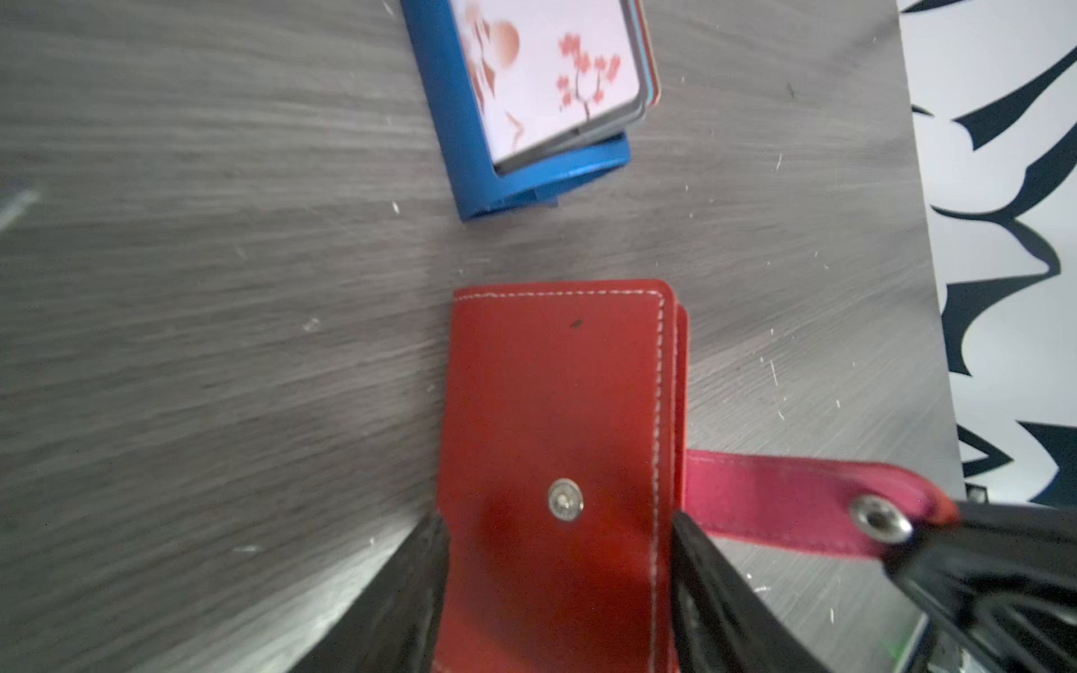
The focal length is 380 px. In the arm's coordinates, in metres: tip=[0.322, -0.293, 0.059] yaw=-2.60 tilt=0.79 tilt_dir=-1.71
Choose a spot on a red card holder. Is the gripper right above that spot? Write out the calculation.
Red card holder: at (554, 379)
Spot straight below the gripper: (543, 542)
Gap right in the picture ≈ 0.004 m
Gap up in the picture ≈ 0.038 m
Picture right, in the arm's axes = (cos(yaw), sin(yaw)) = (cos(-2.60), sin(-2.60)) = (-0.857, -0.516)
Picture up, in the arm's axes = (-sin(yaw), cos(yaw)) = (0.516, -0.857)
Move = gap right · picture right + gap up · picture up = 0.004 · (-0.857, -0.516) + 0.038 · (0.516, -0.857) = (0.016, -0.035) m
Goal = tip + move = (0.322, -0.293) + (0.016, -0.035) = (0.338, -0.328) m
Length of the move = √(0.016² + (-0.035)²) = 0.038 m
Lined up (within 0.02 m)? 0.038 ≥ 0.02, so no
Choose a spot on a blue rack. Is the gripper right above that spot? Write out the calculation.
Blue rack: at (449, 105)
Spot straight below the gripper: (543, 542)
Gap right in the picture ≈ -0.017 m
Gap up in the picture ≈ 0.121 m
Picture right, in the arm's axes = (cos(yaw), sin(yaw)) = (cos(-2.60), sin(-2.60)) = (-0.857, -0.516)
Picture up, in the arm's axes = (-sin(yaw), cos(yaw)) = (0.516, -0.857)
Move = gap right · picture right + gap up · picture up = -0.017 · (-0.857, -0.516) + 0.121 · (0.516, -0.857) = (0.077, -0.095) m
Goal = tip + move = (0.322, -0.293) + (0.077, -0.095) = (0.399, -0.388) m
Length of the move = √(0.077² + (-0.095)²) = 0.122 m
Lined up (within 0.02 m)? 0.122 ≥ 0.02, so no
